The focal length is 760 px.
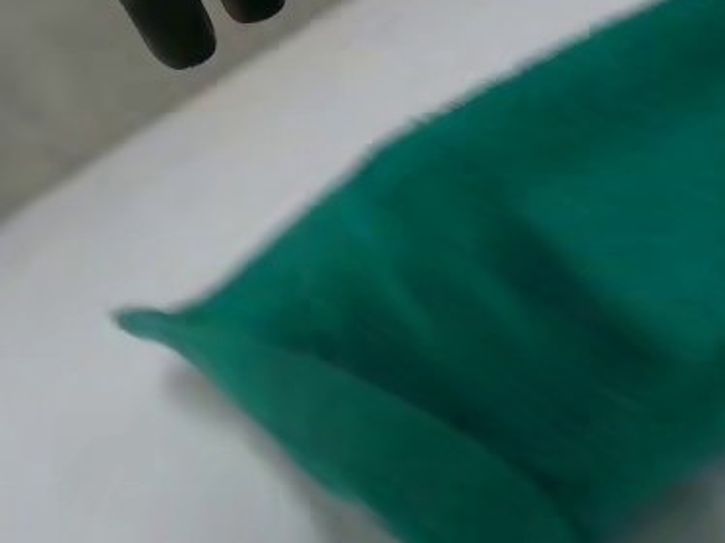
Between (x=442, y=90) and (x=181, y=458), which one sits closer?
(x=181, y=458)

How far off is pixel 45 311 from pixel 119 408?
0.15m

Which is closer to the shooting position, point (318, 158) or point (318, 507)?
point (318, 507)

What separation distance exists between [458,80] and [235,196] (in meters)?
0.14

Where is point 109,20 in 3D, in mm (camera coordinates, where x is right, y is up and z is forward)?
(-198, 199, 616)

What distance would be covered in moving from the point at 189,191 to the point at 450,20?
0.20 m

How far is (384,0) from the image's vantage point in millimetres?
586

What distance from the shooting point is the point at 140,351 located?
352 millimetres

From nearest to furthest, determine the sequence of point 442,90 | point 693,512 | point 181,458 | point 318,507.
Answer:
1. point 693,512
2. point 318,507
3. point 181,458
4. point 442,90

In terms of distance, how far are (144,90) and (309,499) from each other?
0.50m

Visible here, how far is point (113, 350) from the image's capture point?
1.208ft

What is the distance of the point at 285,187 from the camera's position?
405 mm

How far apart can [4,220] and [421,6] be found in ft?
1.27

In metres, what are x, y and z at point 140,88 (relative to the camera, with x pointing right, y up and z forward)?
(-0.181, 0.152, 0.644)

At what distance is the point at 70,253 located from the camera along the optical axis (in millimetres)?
507

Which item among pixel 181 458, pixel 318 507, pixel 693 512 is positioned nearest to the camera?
pixel 693 512

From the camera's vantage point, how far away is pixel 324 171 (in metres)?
0.40

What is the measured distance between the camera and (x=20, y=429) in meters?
0.36

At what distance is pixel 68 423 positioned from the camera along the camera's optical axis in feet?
1.11

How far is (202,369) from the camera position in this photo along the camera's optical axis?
0.30 meters

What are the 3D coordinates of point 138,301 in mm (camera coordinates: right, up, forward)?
(-108, -14, 393)

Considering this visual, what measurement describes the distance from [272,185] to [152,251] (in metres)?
0.08
